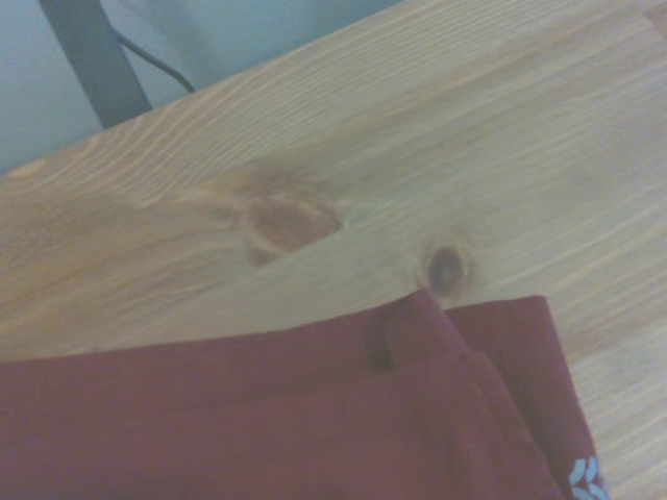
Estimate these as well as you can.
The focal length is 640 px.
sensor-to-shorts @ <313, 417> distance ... 20.3 centimeters
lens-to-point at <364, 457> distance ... 19.5 centimeters
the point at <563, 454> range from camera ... 19.3 centimeters
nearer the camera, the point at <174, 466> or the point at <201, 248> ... the point at <174, 466>
